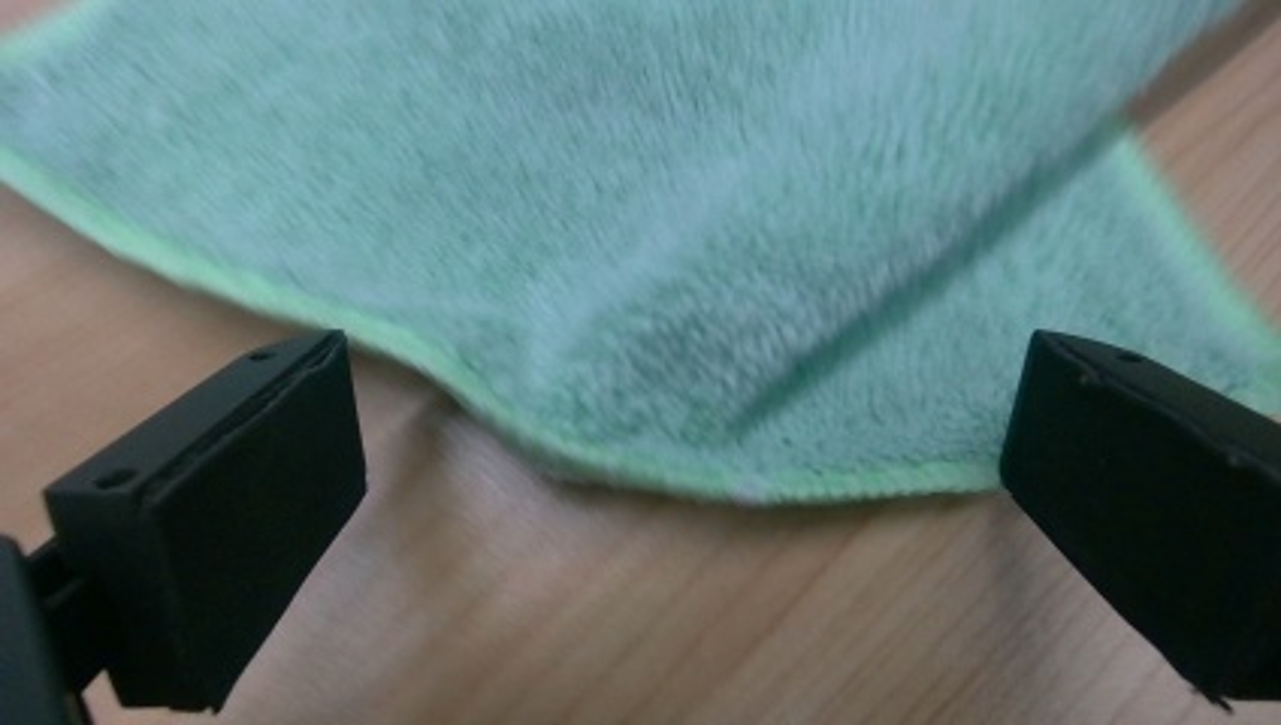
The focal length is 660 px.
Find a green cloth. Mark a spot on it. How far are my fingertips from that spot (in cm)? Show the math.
Where the fingertips would meet: at (699, 374), depth ~ 11.2 cm
Green cloth: at (714, 222), depth ~ 10.2 cm
Ahead = object depth - fingertip depth = 10.2 - 11.2 = -1.0 cm
Right of the fingertips ~ 0.2 cm
Down from the fingertips ~ -2.4 cm
Total distance = sqrt(ahead**2 + right**2 + down**2) = sqrt((-1.0)**2 + 0.2**2 + (-2.4)**2) = 2.6 cm
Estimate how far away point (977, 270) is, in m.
0.10
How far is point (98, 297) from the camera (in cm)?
11.7
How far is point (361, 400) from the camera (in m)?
0.11
